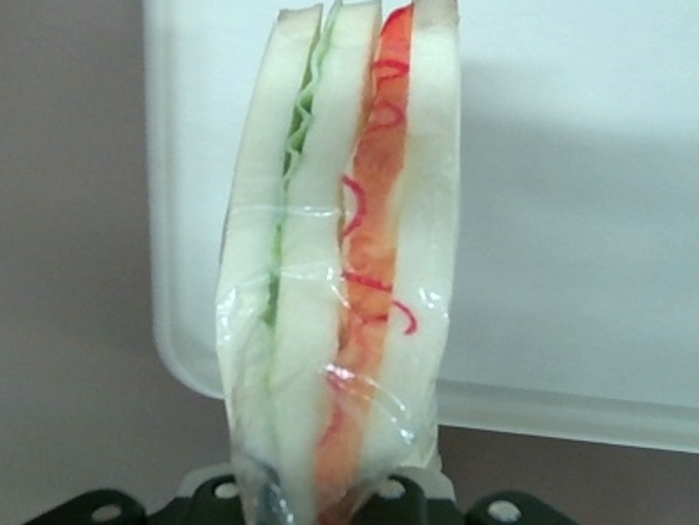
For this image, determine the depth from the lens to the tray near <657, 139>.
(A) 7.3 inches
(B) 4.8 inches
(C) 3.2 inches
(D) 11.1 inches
D

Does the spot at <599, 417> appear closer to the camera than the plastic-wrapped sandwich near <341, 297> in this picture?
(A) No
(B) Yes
A

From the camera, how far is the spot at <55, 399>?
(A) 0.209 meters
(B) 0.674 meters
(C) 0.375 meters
C

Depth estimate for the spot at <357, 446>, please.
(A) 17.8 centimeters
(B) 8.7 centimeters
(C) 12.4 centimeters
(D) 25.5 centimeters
C

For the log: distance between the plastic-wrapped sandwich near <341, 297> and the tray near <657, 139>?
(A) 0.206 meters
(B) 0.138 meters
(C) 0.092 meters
A

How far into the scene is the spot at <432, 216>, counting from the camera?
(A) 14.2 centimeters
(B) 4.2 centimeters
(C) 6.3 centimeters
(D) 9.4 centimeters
A

